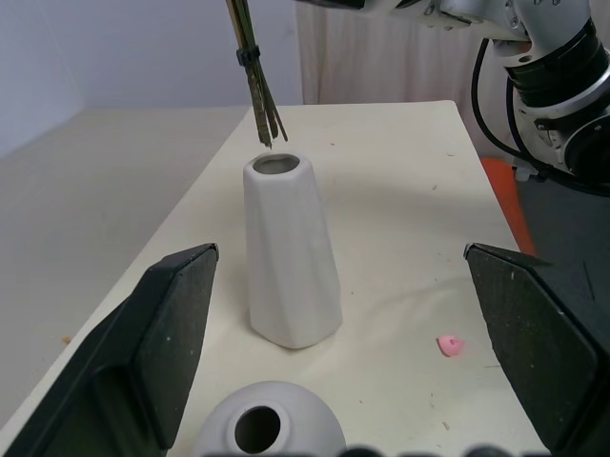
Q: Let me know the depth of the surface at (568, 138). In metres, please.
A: 0.284 metres.
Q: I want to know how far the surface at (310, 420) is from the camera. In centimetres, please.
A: 16.2 centimetres.
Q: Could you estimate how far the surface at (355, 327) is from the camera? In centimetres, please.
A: 30.2 centimetres.
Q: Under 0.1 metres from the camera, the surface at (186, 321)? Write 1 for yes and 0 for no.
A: 1
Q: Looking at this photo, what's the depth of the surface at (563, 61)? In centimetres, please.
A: 24.6 centimetres.
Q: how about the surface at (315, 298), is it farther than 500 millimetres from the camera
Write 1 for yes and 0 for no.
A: 0
